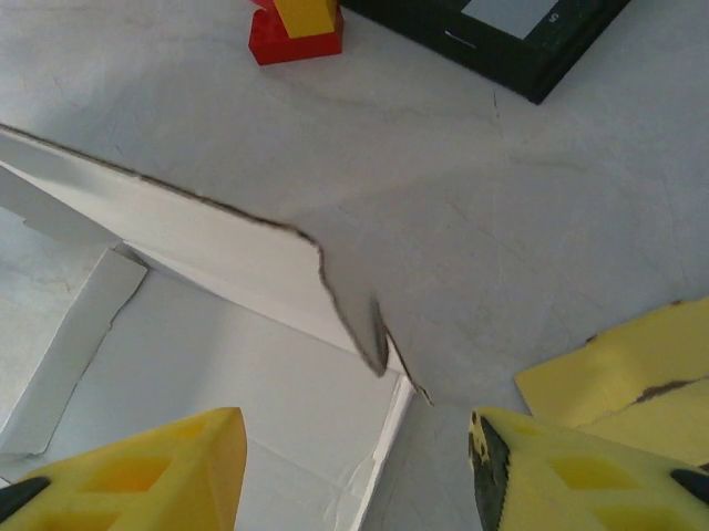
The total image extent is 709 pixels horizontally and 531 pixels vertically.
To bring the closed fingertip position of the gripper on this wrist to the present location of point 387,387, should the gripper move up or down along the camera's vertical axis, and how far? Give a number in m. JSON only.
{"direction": "down", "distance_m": 0.028}

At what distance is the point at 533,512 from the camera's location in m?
0.062

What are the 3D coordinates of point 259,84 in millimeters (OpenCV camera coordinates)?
(-66, -134, 317)

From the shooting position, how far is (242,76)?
32.4 centimetres

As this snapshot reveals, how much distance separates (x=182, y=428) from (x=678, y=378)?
7.85 inches

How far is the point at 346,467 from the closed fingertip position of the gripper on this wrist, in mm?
144

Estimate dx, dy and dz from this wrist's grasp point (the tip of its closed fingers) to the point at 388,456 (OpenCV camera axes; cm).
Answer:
(1.8, 5.9, 12.4)

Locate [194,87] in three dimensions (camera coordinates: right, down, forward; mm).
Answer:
(-119, -138, 333)

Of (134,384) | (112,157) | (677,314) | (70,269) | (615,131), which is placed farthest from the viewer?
(112,157)

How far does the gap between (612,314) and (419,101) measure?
16.9 cm

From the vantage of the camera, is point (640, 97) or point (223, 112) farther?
point (223, 112)

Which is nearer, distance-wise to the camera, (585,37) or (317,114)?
(585,37)

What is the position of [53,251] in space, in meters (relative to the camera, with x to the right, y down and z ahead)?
(-0.215, -0.011, 0.313)

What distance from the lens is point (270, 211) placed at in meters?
0.280

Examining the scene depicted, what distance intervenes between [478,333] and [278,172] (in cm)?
16.2

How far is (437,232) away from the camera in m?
0.249

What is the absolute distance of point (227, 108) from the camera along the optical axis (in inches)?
12.49

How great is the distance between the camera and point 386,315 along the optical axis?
240 millimetres

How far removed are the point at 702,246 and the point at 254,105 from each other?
28.3cm

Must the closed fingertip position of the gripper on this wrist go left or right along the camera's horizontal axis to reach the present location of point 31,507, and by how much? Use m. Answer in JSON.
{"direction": "left", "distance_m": 0.044}

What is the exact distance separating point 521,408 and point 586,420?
0.029m

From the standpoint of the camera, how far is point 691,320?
19.4 centimetres

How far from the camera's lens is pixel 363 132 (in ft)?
0.927

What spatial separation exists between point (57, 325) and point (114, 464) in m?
0.272

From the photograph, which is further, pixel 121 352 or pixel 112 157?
pixel 112 157

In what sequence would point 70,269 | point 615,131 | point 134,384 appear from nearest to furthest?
point 615,131 < point 134,384 < point 70,269

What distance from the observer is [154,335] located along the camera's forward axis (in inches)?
10.67
